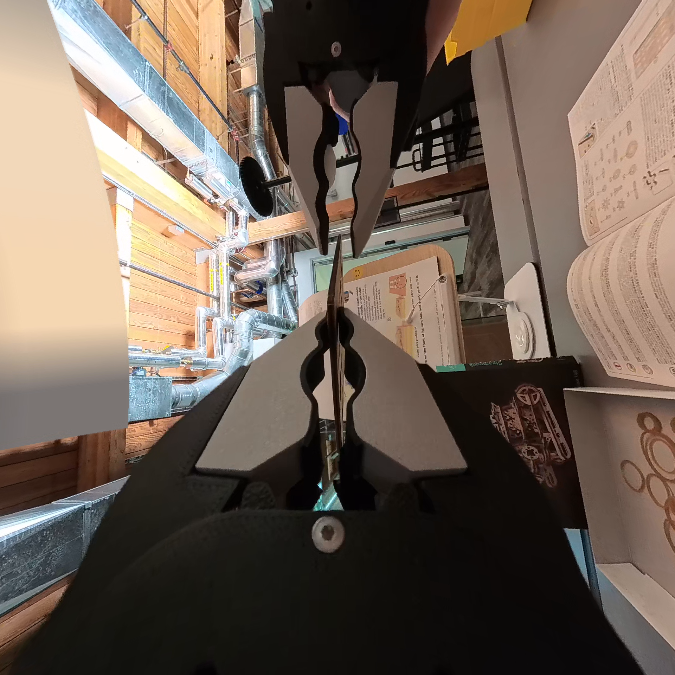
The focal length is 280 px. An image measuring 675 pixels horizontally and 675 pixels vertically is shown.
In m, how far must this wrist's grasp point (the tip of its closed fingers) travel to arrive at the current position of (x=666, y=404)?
0.289

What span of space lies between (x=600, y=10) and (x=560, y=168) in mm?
132

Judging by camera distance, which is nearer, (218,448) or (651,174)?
(218,448)

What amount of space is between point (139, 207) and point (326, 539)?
3.608 metres

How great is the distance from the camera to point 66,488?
2.062 metres

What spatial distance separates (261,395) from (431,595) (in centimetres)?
6.0

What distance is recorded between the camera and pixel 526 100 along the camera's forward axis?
0.416 m

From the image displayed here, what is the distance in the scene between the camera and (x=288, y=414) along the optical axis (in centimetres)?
7.8

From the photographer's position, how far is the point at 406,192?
288.7cm

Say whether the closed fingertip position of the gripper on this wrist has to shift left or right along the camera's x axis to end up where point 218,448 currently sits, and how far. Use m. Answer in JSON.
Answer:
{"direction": "left", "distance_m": 0.028}

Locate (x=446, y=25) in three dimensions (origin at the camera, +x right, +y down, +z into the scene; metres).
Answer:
(0.065, -0.187, 0.170)

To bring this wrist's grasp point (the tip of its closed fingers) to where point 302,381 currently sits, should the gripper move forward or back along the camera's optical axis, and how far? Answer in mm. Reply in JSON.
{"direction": "back", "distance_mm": 63}

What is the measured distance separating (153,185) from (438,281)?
2891 mm

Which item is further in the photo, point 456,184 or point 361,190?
point 456,184

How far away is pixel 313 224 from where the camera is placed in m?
0.204

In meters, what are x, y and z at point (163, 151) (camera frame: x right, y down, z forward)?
(-1.983, -2.120, 3.231)

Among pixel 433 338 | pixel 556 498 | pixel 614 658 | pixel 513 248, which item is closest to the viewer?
pixel 614 658

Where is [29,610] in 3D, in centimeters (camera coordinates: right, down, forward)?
(-196.5, 174.1, 180.6)

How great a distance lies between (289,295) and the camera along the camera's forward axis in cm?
409.8

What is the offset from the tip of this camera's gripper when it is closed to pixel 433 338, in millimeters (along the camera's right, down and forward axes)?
(161, 16, 323)

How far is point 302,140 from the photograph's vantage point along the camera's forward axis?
0.591 ft

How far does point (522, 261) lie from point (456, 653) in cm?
57.7

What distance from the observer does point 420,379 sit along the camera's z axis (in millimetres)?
90

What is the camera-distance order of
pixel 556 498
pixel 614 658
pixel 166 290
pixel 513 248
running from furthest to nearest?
pixel 166 290, pixel 513 248, pixel 556 498, pixel 614 658

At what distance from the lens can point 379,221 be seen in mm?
2589

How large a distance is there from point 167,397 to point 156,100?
2300 millimetres

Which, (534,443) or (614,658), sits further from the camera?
(534,443)
